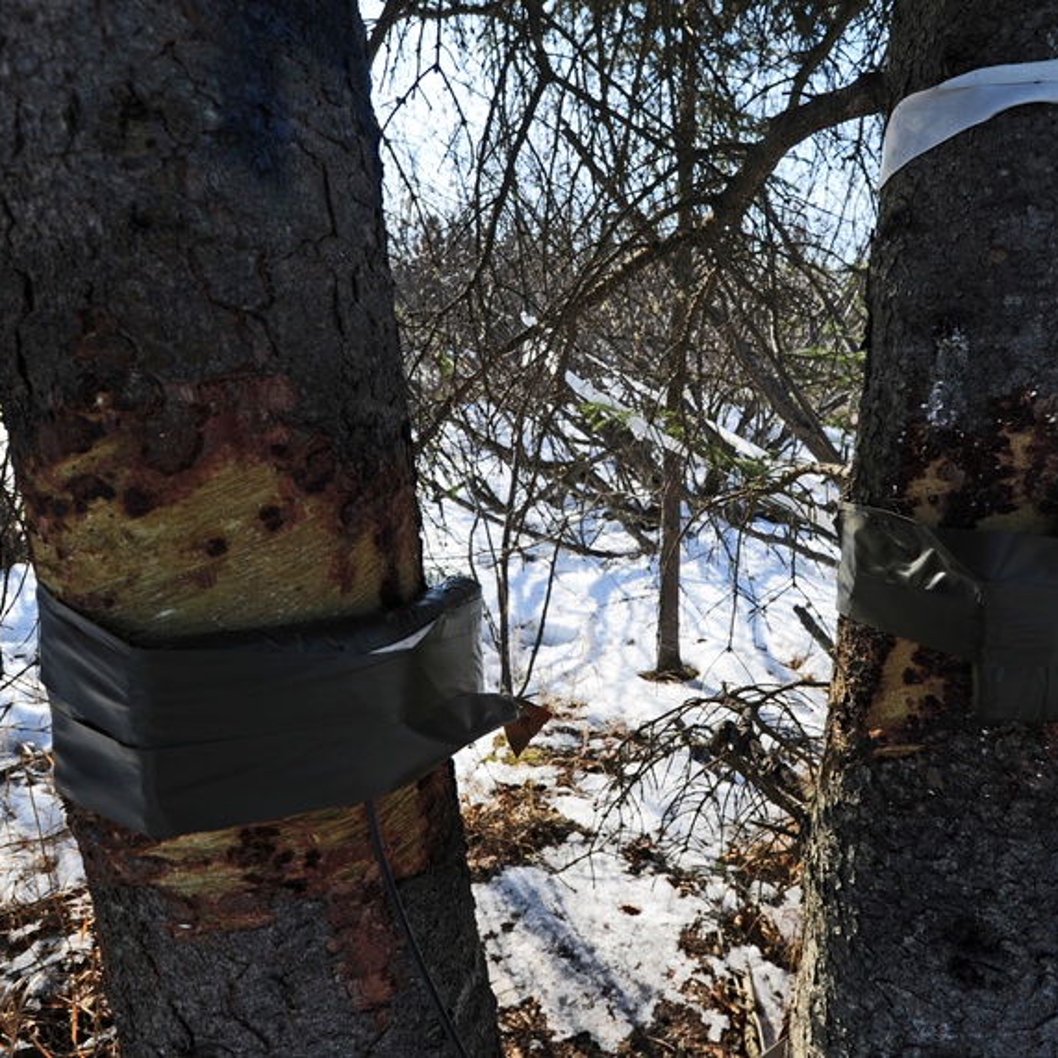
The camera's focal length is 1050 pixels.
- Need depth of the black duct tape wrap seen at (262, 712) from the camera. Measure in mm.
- 614 mm
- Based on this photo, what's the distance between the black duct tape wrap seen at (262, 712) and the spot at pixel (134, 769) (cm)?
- 8.4 cm
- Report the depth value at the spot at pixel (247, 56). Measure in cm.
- 60.2 cm
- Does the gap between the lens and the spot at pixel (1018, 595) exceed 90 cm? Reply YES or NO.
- NO
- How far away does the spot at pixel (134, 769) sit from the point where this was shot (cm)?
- 61.7 cm
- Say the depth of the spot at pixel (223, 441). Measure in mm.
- 627 mm
